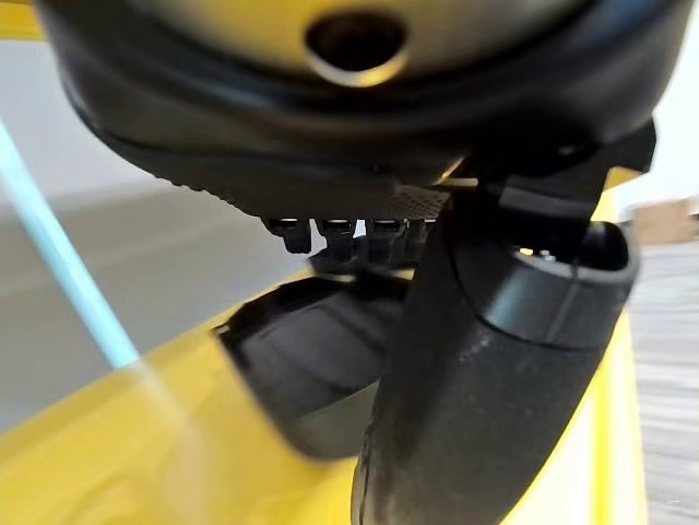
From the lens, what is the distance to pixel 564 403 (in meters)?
0.066

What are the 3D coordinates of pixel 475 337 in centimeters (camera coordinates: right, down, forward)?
(2.2, 1.2, 6.4)

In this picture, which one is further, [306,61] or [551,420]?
[551,420]

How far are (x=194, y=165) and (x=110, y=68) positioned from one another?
18 mm

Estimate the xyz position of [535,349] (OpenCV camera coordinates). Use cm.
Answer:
(3.2, 1.4, 6.2)

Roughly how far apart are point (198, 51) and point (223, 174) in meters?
0.022

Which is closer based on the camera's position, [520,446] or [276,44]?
[276,44]

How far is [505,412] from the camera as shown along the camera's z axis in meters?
0.068

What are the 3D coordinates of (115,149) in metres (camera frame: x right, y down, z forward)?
(-0.046, -0.023, 0.060)

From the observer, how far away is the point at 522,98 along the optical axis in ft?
0.163

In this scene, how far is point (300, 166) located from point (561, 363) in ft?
0.201

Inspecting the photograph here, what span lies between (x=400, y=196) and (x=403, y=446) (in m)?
0.057

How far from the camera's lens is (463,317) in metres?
0.064

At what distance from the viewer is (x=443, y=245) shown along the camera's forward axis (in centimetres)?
6.6

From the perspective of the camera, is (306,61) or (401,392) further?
(401,392)

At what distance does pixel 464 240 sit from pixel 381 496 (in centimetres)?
6.8

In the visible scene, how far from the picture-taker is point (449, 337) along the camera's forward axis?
68 millimetres

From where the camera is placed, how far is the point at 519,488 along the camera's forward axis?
7.3cm

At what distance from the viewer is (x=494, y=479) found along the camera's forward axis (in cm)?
7.4

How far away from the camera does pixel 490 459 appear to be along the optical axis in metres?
0.072

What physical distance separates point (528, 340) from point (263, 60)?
0.209 ft
